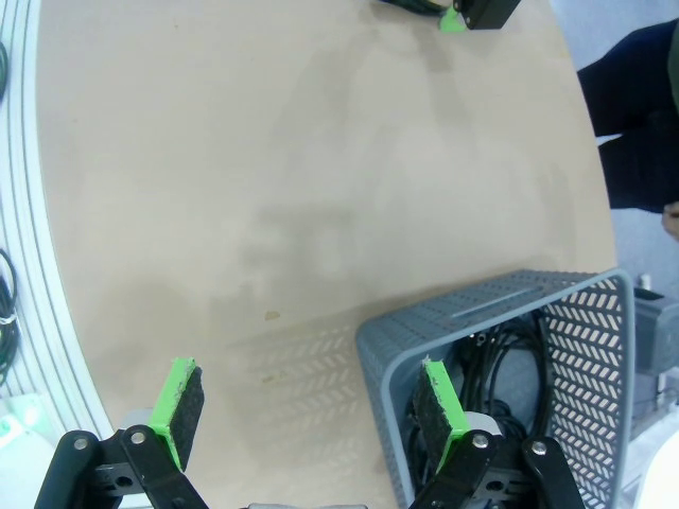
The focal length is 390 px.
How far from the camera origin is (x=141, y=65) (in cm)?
29.8

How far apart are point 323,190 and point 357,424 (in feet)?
0.73

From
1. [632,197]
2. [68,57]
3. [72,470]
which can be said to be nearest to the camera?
[72,470]

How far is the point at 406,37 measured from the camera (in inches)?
13.16

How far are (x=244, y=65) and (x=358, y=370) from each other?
0.988 ft

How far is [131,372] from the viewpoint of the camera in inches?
12.30

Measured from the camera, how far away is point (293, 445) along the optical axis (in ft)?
1.12

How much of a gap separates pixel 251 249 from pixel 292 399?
14.1 centimetres

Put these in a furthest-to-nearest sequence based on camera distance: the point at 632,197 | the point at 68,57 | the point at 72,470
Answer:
the point at 632,197 → the point at 68,57 → the point at 72,470

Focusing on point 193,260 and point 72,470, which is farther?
point 193,260

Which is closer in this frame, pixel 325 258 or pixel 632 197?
pixel 325 258

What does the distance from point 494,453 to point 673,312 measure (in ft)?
4.96

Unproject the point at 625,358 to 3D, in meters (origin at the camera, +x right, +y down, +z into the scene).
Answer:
(0.246, 0.084, 0.263)

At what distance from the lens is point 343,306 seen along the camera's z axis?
340 mm

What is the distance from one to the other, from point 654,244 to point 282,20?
1912 millimetres

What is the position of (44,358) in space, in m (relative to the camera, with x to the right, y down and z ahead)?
(-0.328, 0.107, 0.324)

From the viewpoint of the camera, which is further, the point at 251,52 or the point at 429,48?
the point at 429,48

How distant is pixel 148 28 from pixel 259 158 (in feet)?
0.61

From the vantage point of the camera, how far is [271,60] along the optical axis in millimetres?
317

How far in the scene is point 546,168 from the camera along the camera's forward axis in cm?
36.6

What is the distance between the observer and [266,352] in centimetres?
33.2

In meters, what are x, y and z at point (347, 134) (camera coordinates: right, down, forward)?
(0.005, -0.114, 0.332)

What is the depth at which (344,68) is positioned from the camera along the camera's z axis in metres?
0.33
